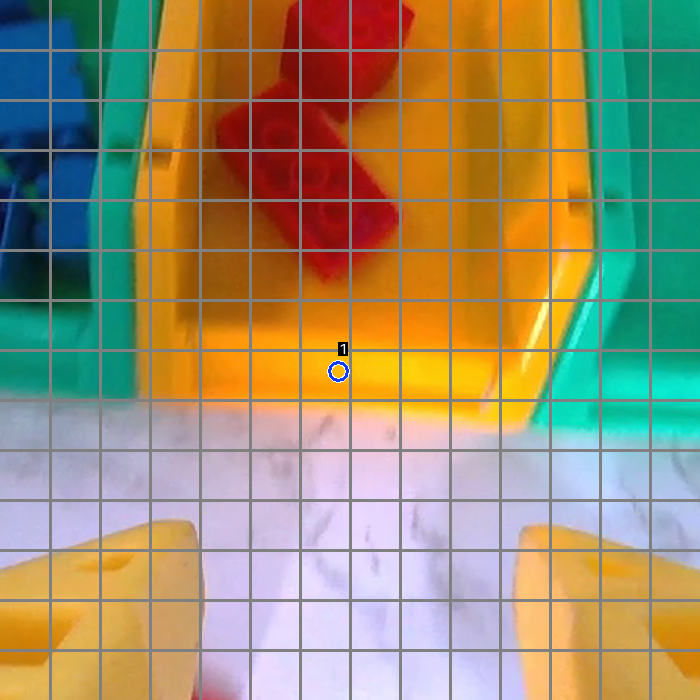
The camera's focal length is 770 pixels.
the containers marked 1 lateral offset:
Left by 0.7 cm.
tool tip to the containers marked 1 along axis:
12.3 cm.
